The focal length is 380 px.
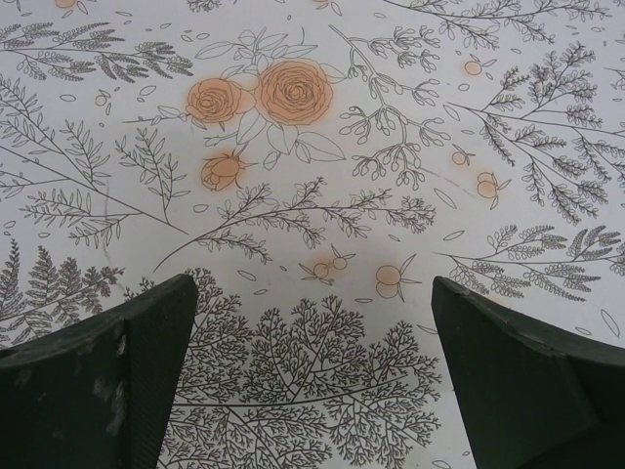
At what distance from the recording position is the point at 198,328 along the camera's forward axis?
166 mm

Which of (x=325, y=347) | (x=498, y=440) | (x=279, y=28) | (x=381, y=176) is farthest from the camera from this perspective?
(x=279, y=28)

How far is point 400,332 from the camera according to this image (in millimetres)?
167

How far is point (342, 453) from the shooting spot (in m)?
0.155

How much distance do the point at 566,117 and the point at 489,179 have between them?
0.058 meters

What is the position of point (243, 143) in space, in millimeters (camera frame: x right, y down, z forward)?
(-32, -46, 189)

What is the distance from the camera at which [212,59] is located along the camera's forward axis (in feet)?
0.660

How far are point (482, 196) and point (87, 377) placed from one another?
17.5 cm

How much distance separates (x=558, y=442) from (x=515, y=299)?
0.365 feet

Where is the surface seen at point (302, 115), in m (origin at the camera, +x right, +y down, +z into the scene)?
(-0.003, -0.061, 0.194)

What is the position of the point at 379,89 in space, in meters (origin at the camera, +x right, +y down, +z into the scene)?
(0.037, -0.076, 0.199)

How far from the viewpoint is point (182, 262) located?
17.3cm

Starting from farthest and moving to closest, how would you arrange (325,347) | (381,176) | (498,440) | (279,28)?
1. (279,28)
2. (381,176)
3. (325,347)
4. (498,440)

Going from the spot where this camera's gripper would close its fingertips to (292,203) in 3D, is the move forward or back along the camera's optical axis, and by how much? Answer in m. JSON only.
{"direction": "forward", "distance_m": 0.032}

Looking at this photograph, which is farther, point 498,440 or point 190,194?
point 190,194

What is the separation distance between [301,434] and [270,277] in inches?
2.60

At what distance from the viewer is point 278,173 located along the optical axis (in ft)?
0.608

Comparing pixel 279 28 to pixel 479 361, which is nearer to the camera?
pixel 479 361

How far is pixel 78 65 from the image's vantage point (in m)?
0.198

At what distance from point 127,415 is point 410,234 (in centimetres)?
13.3

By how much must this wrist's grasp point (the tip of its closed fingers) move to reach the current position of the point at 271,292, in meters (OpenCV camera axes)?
(-0.018, 0.007, 0.021)

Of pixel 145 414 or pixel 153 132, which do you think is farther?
pixel 153 132

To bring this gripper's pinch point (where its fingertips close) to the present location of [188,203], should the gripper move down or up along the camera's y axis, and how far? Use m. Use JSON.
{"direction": "up", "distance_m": 0.034}

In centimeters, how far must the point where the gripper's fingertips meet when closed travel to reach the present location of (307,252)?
2.8

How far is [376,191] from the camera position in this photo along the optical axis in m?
0.184

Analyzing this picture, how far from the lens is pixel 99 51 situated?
0.200 metres
